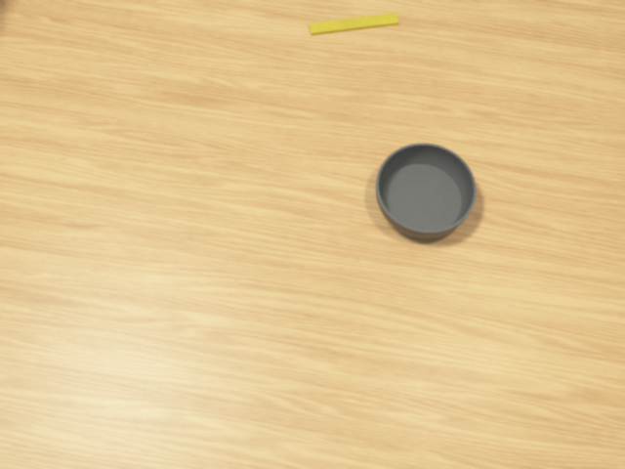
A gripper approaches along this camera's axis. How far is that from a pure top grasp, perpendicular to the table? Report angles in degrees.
23

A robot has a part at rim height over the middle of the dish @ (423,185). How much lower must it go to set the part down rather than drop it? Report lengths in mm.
27

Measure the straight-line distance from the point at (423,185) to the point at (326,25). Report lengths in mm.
223

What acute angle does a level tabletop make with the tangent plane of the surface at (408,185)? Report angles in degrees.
0

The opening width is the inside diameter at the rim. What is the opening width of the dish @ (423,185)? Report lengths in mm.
93

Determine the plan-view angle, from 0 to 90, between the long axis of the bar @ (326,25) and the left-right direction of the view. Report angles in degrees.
9

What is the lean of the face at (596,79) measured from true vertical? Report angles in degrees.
90

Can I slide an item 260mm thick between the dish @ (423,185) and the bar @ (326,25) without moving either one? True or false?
false

